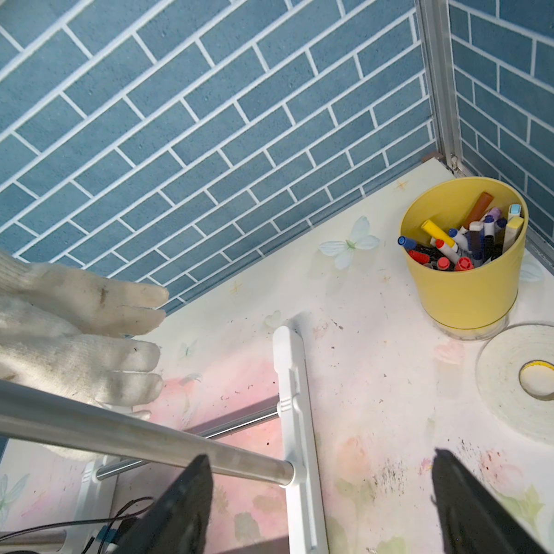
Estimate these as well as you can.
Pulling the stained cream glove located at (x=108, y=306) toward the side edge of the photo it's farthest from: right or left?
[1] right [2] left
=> 1
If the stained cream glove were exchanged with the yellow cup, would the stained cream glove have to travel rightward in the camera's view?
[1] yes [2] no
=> 1
